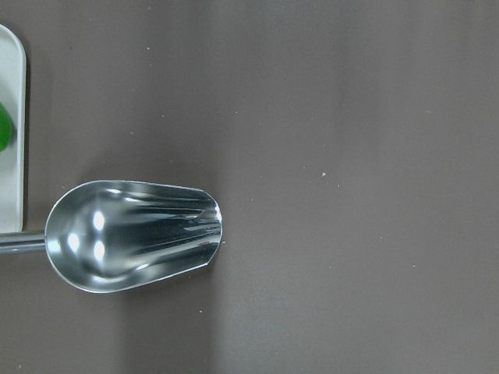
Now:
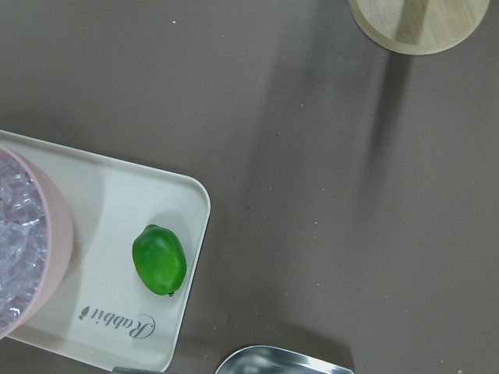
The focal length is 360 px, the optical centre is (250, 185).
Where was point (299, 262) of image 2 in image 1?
[138, 95]
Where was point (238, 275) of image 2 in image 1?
[76, 123]
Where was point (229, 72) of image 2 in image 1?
out of view
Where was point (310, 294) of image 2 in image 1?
[157, 126]
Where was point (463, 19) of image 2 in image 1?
out of view
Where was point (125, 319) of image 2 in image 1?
out of view
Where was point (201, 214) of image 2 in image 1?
[19, 64]
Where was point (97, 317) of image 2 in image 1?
out of view
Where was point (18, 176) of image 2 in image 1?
out of view
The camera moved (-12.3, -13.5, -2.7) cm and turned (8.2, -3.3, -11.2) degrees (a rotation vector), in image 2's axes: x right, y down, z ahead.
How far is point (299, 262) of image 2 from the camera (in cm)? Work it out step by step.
Match in image 1: (138, 95)
Lens distortion: small
Corrected for the turn = (138, 95) rotated by (-8.2, 3.3, 11.2) degrees = (177, 132)
Disparity in y = 132 - 262 = -130 px
Pixels from centre = 132 - 185 = -53 px
Depth = (focal length * move down - pixels from centre * move ahead) / disparity = (360 * (-13.5) - (-53) * (-2.7)) / (-130) = (-4860 - 143.1) / (-130) = -5003.1 / (-130) = 38.5 cm
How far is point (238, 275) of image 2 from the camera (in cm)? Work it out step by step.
Match in image 1: (76, 123)
Lens distortion: small
Corrected for the turn = (76, 123) rotated by (-8.2, 3.3, 11.2) degrees = (114, 147)
Disparity in y = 147 - 275 = -128 px
Pixels from centre = 147 - 185 = -38 px
Depth = (focal length * move down - pixels from centre * move ahead) / disparity = (360 * (-13.5) - (-38) * (-2.7)) / (-128) = (-4860 - 102.6) / (-128) = -4962.6 / (-128) = 38.8 cm
